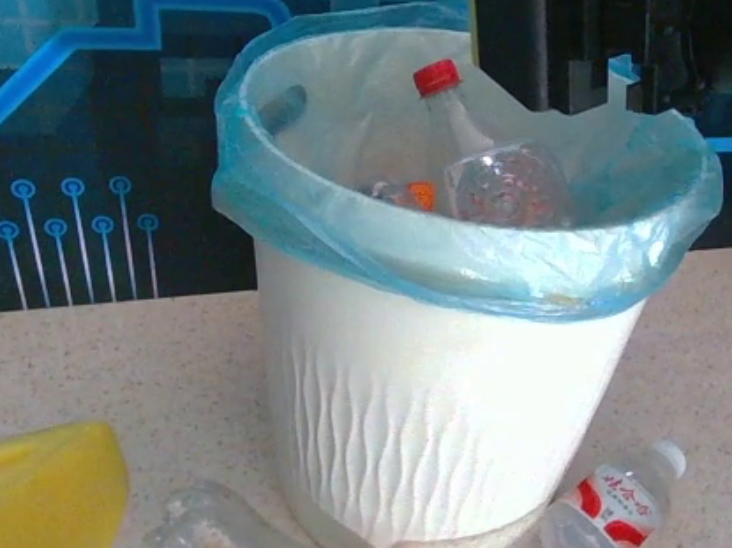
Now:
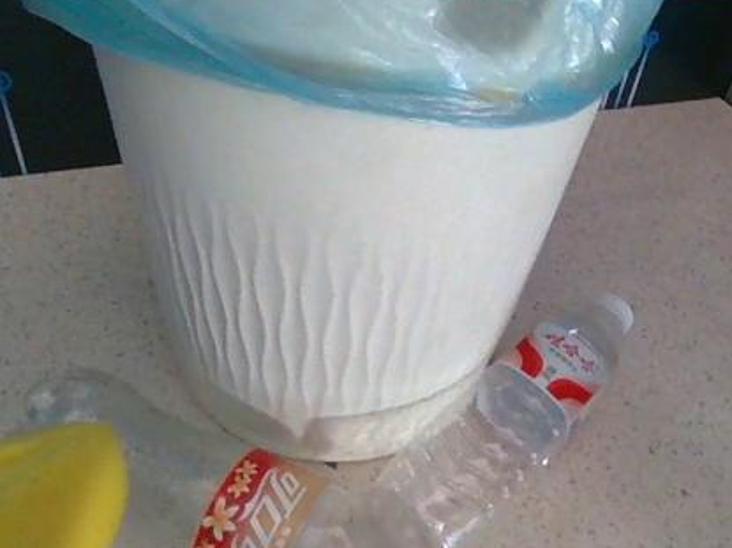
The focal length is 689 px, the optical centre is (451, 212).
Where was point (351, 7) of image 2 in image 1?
[464, 240]
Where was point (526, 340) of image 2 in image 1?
[586, 481]
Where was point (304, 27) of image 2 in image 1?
[428, 252]
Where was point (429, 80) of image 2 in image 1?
[515, 290]
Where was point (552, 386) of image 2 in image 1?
[609, 527]
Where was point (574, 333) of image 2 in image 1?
[629, 477]
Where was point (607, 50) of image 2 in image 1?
[654, 265]
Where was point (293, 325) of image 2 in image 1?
[391, 461]
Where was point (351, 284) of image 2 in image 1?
[443, 432]
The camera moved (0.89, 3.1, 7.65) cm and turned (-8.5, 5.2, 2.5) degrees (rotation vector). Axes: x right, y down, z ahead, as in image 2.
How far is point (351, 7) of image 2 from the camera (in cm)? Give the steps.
In image 1: (464, 240)
Lens distortion: small
Without the rotation = (464, 240) rotated by (8.5, -5.2, -2.5) degrees = (400, 138)
Shift in y = 138 - 7 = 131 px
Pixels from centre = 138 - 212 = -74 px
Depth = (focal length × move down - pixels from centre × move ahead) / shift = (689 × 3.1 - (-74) × 7.65) / 131 = (2135.9 - (-566.1)) / 131 = 2702 / 131 = 20.6 cm
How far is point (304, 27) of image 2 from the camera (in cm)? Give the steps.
In image 1: (428, 252)
Lens distortion: small
Without the rotation = (428, 252) rotated by (8.5, -5.2, -2.5) degrees = (364, 152)
Shift in y = 152 - 27 = 125 px
Pixels from centre = 152 - 212 = -60 px
Depth = (focal length × move down - pixels from centre × move ahead) / shift = (689 × 3.1 - (-60) × 7.65) / 125 = (2135.9 - (-459)) / 125 = 2594.9 / 125 = 20.8 cm
